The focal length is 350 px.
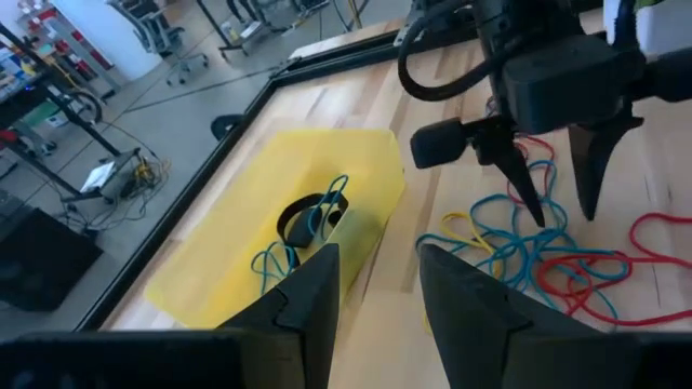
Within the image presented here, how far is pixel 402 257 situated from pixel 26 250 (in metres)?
2.626

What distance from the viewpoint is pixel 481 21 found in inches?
9.11

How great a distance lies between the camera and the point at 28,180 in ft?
12.305

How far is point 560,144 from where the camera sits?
0.339 metres

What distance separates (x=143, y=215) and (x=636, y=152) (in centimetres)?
281.4

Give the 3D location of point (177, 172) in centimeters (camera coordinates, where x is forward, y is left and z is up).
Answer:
(274.5, 134.8, 19.9)

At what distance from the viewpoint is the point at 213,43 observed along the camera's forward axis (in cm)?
435.7

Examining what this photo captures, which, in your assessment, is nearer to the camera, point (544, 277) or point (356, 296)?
point (544, 277)

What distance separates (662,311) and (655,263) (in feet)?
0.117

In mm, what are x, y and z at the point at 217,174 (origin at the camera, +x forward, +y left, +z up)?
(603, 226, 40)

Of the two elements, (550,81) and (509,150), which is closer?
(550,81)

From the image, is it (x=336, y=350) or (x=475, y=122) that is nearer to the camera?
(x=475, y=122)

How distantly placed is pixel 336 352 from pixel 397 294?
0.071 metres

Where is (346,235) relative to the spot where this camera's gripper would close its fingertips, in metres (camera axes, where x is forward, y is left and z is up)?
(0.204, 0.012, -0.014)

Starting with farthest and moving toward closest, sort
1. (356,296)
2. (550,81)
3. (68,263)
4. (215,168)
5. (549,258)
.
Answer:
1. (68,263)
2. (215,168)
3. (356,296)
4. (549,258)
5. (550,81)

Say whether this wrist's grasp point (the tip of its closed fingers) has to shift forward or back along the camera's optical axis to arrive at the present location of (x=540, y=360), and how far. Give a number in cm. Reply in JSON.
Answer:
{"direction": "back", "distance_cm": 5.9}

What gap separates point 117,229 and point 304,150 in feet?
8.720

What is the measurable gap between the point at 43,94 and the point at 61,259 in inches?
52.62

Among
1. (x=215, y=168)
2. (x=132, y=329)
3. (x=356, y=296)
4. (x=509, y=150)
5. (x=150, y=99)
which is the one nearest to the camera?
(x=509, y=150)

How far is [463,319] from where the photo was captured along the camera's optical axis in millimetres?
75

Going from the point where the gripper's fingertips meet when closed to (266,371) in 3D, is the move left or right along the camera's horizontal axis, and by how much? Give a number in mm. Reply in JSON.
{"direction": "left", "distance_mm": 20}

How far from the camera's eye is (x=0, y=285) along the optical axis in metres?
1.949

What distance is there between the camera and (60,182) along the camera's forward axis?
9.719 feet

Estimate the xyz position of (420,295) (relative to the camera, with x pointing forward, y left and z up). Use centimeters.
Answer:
(29.6, -6.0, -8.3)

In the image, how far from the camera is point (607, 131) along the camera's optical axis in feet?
0.715

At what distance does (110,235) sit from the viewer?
99.09 inches

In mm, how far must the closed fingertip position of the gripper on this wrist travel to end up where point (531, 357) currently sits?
60
